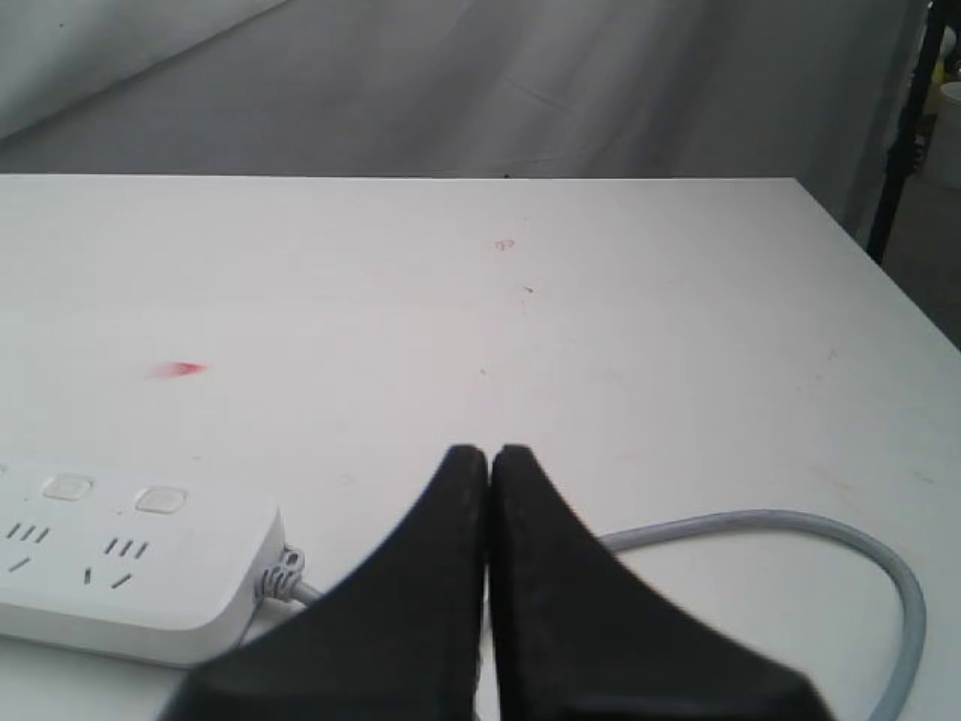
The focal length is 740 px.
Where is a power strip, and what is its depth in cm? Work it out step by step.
Pixel: (119, 562)
Edge pixels: (129, 657), (146, 470)
Apparent size = √((146 − 129)² + (657 − 470)²) = 188 px
True size ≈ 7.6 cm
Depth = focal length × true size / apparent size = 740 × 7.6 / 188 = 29.9 cm
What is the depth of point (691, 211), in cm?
63.4
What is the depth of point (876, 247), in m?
1.05
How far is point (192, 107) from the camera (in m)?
0.91
